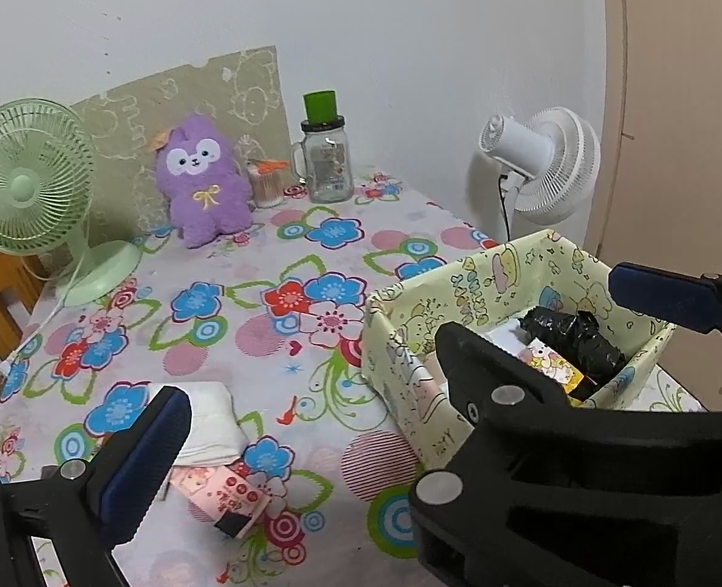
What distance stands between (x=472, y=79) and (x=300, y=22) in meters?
0.429

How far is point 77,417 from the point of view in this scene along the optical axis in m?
0.297

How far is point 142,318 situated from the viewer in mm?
424

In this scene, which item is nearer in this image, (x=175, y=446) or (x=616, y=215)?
(x=175, y=446)

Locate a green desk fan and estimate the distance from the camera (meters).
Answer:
[27, 179], 0.304 meters

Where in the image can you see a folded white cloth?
[211, 424]

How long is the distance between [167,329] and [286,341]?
15.5cm

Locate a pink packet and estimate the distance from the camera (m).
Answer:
(224,495), 0.233 m

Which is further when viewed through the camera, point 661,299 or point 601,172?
point 601,172

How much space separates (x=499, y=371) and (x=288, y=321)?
1.088ft

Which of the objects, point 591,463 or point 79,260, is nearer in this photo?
point 591,463

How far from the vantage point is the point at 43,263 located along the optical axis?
0.547 m

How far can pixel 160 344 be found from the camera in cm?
38.2

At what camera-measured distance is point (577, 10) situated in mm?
744

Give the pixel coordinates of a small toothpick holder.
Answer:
[266,183]

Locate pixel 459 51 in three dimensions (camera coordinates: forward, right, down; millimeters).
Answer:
(706, 231, -547)

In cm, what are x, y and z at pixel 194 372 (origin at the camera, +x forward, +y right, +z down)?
(34.7, -16.6, 8.1)

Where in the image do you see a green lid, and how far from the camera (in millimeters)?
(320, 106), 536 millimeters

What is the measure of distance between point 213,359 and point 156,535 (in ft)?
0.623

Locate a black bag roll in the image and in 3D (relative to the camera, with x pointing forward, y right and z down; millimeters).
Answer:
(571, 339), at (281, 178, 40)

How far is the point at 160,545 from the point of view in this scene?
20.6cm

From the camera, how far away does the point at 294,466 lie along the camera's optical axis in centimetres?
26.4

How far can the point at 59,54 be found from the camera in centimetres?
37.8
